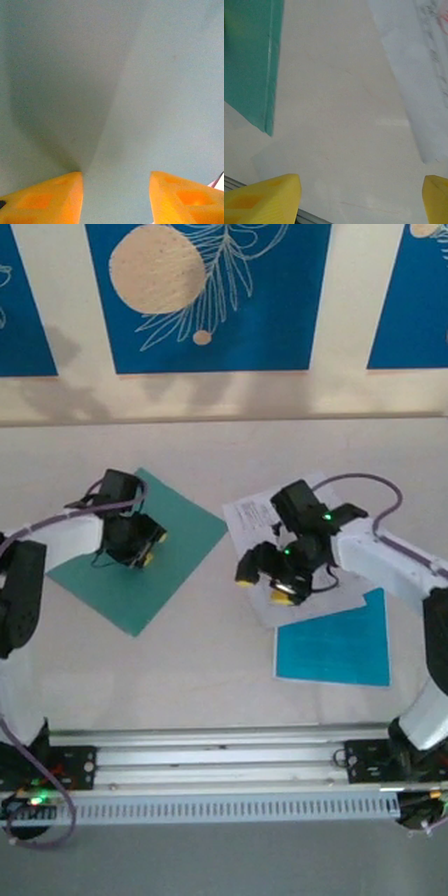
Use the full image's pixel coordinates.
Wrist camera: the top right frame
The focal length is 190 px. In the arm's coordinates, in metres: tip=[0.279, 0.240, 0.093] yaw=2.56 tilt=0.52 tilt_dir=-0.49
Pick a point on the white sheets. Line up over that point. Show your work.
White sheets: at (447, 62)
Spot straight below the gripper: (409, 116)
Offset right in the picture ≈ 0.020 m
Offset up in the picture ≈ 0.046 m
Picture right, in the arm's axes = (cos(yaw), sin(yaw)) = (cos(2.56), sin(2.56)) = (-0.836, 0.549)
Picture up, in the arm's axes = (-sin(yaw), cos(yaw)) = (-0.549, -0.836)
Move = offset right × picture right + offset up × picture up = 0.020 × (-0.836, 0.549) + 0.046 × (-0.549, -0.836) = (-0.042, -0.027) m
Target = tip + move = (0.279, 0.240) + (-0.042, -0.027) = (0.237, 0.213) m
Length of the move = √((-0.042)² + (-0.027)²) = 0.050 m
Lined up before moving (within 0.02 m)? 0.050 ≥ 0.02, so no
